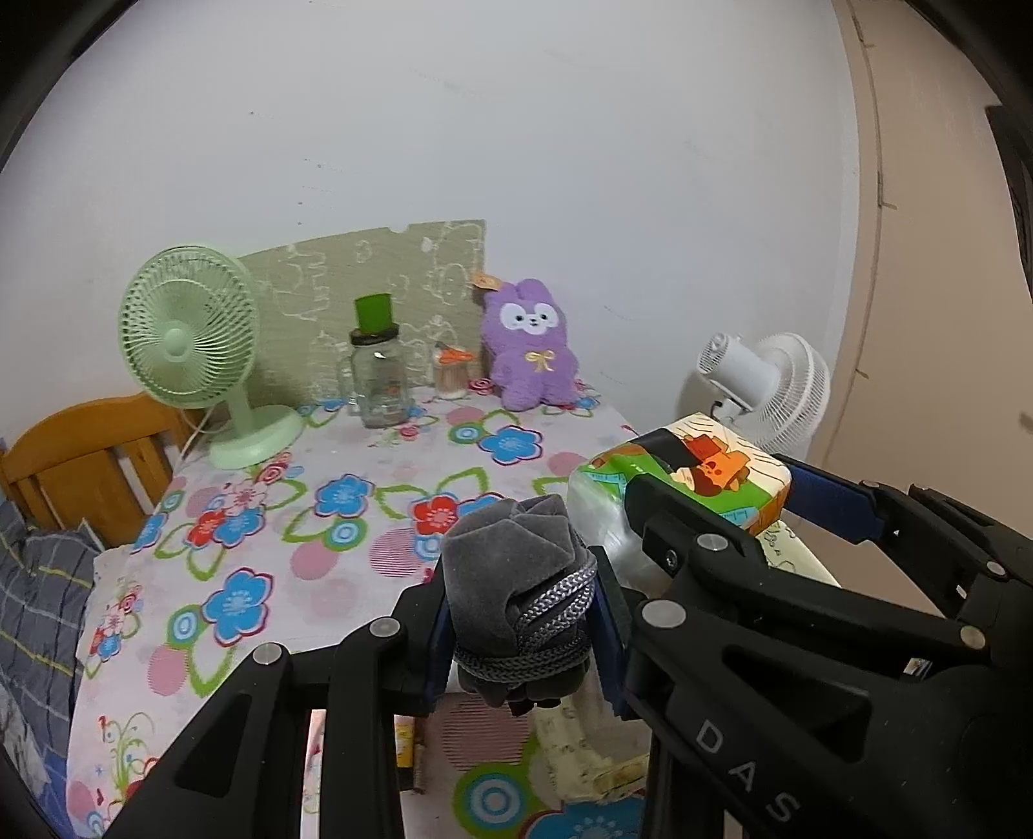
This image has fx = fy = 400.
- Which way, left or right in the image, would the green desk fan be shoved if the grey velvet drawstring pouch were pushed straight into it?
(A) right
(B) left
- (B)
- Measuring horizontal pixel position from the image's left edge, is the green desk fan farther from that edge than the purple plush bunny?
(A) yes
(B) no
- (B)
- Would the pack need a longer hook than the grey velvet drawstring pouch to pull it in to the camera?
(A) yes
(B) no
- (A)
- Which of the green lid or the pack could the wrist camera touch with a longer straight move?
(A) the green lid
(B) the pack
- (A)
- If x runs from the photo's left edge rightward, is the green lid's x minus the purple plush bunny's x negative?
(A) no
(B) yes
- (B)
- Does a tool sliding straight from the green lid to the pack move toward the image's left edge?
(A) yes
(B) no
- (B)
